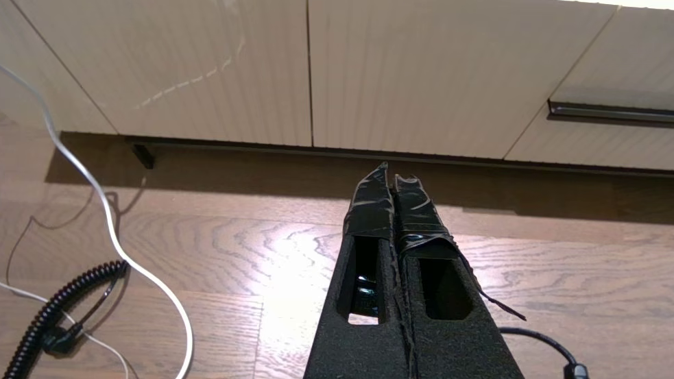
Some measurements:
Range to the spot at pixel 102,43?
526 millimeters
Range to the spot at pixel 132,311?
736 millimeters
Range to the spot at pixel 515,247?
792 millimeters
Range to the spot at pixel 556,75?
531 millimeters
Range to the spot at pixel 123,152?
852 millimeters
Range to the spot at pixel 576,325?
737 millimeters
